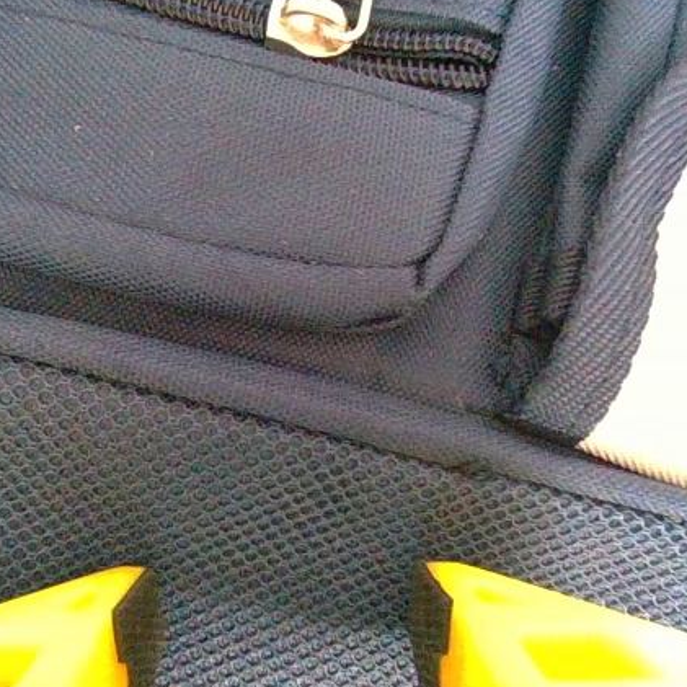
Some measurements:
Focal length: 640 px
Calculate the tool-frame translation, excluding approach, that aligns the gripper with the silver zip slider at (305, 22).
Right by 0.4 cm, then up by 7.6 cm.
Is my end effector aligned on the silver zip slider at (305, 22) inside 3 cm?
No.
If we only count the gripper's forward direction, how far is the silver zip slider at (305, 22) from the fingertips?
Approx. 5.4 cm.
